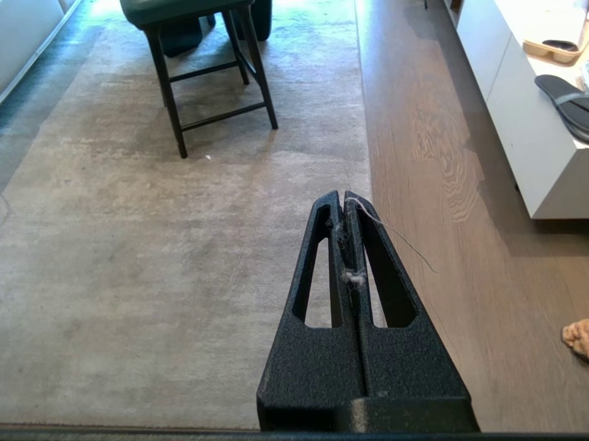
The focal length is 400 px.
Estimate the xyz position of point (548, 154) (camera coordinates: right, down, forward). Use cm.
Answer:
(72.4, -18.8, 109.9)

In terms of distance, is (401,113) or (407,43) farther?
(407,43)

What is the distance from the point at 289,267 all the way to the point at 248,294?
0.156 m

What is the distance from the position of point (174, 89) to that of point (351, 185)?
1.066 m

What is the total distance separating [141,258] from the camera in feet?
4.406

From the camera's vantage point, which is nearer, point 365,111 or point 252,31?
point 252,31

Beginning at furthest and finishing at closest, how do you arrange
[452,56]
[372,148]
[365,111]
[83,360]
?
[452,56] > [365,111] > [372,148] > [83,360]

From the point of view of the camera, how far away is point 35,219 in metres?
1.483

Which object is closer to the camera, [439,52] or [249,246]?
[249,246]

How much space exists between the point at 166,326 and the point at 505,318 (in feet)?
3.285

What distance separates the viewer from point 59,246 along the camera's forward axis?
4.593 ft

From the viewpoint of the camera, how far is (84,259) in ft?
4.447

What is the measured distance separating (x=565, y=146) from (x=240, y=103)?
129.4 centimetres

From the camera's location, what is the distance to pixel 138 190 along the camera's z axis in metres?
1.535

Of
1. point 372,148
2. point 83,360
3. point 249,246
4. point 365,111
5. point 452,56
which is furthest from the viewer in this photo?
point 452,56

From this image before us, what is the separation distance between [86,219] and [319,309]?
93.4 centimetres

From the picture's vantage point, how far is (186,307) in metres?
1.221

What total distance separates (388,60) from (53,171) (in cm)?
161.1

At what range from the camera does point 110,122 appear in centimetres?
181.7

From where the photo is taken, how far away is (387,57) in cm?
199.9

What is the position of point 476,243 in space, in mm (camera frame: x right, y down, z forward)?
(602, 77, 1288)

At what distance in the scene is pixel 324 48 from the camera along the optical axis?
82.16 inches

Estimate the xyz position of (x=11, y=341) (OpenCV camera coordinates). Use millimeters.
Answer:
(-844, 363, 1192)
